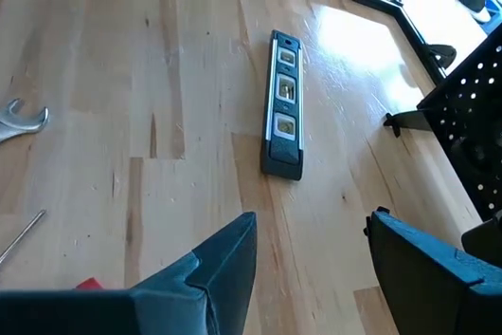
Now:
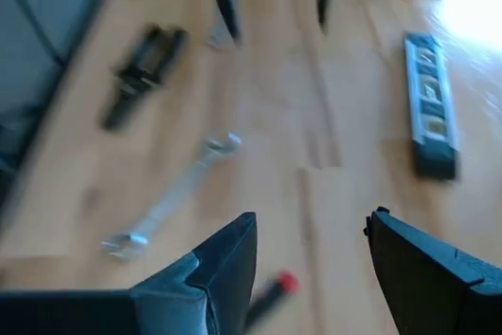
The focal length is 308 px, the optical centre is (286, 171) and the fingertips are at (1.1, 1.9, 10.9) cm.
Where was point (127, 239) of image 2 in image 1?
out of view
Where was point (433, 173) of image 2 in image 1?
[280, 172]
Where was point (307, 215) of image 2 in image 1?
[133, 212]
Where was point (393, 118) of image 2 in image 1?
[248, 113]
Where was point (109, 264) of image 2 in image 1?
out of view
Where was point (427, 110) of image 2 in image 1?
[281, 110]
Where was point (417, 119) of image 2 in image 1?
[270, 117]
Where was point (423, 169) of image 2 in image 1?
[271, 168]
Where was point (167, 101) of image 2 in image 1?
out of view
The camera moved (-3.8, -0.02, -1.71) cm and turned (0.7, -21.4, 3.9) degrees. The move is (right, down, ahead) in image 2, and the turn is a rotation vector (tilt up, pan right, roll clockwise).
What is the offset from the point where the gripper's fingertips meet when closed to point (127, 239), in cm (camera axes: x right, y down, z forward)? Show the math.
In image 1: out of view, so can't triangulate
Estimated depth ≈ 23.3 cm
Right of the camera ≈ -12.2 cm
Down from the camera ≈ 5.2 cm
From the fingertips = (right, down, depth) − fingertips = (-12.2, 5.2, 23.3) − (1.1, 1.9, 10.9) = (-13.3, 3.3, 12.4) cm
Is that point where the fingertips would close? no
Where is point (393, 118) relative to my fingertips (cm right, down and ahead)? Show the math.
In image 1: (248, 113)
Lens distortion: small
Without the rotation = (248, 113) rotated by (-0.7, 21.4, -3.9) degrees = (361, 114)
Shift in x = 361 − 393 = -32 px
Pixels from centre = 361 − 286 = 75 px
Depth = (focal length × move right − pixels from centre × move ahead) / shift = (308 × (-3.8) − 75 × (-1.71)) / (-32) = (-1170.4 − (-128.25)) / (-32) = -1042.15 / (-32) = 32.6 cm
Right of the camera = (x − centre x) × depth / focal length = (393 − 286) × 32.6 / 308 = 11.3 cm
Down from the camera = (y − centre y) × depth / focal length = (118 − 171) × 32.6 / 308 = -5.6 cm
From the fingertips = (right, down, depth) − fingertips = (11.3, -5.6, 32.6) − (1.1, 1.9, 10.9) = (10.2, -7.5, 21.7) cm
Is that point where the fingertips would close? no
